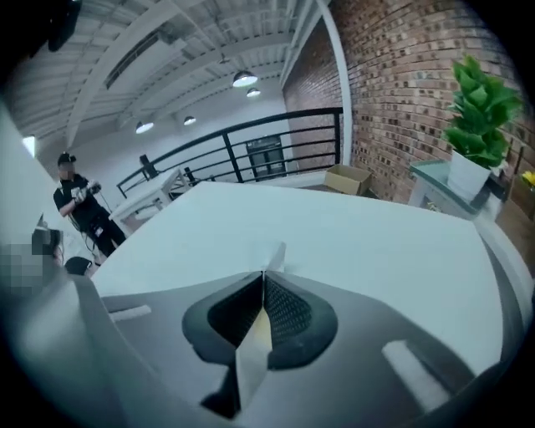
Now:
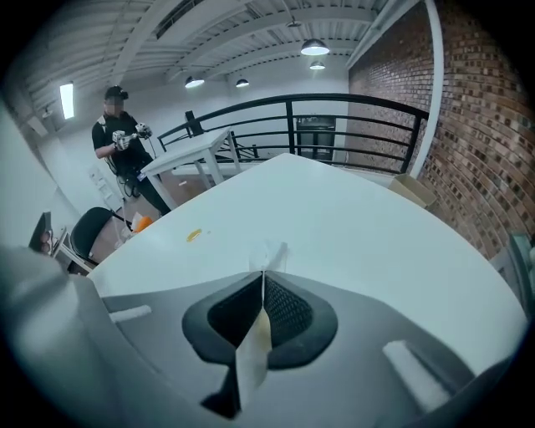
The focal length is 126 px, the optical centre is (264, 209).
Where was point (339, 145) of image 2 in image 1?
[289, 157]
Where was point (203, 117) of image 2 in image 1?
[156, 160]
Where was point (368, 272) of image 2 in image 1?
[209, 224]
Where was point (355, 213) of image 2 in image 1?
[217, 203]
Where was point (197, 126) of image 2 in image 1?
[152, 169]
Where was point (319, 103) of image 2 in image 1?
[262, 125]
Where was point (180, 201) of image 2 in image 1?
hidden
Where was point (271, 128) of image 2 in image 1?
[223, 157]
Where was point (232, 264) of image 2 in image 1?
[161, 238]
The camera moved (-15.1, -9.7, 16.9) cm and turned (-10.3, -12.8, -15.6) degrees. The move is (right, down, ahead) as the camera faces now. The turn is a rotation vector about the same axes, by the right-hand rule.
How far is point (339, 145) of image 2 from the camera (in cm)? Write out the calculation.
In image 1: (289, 157)
Lens distortion: too large to triangulate
Depth by eye ≈ 506.1 cm
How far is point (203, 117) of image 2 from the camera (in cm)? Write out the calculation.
In image 1: (156, 160)
Lens distortion: too large to triangulate
Depth by eye ≈ 149.2 cm
